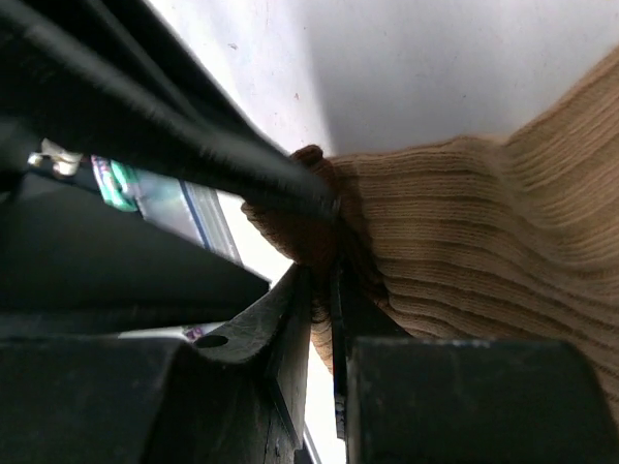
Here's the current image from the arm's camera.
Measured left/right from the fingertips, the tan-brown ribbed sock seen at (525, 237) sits 4.4 centimetres to the right.
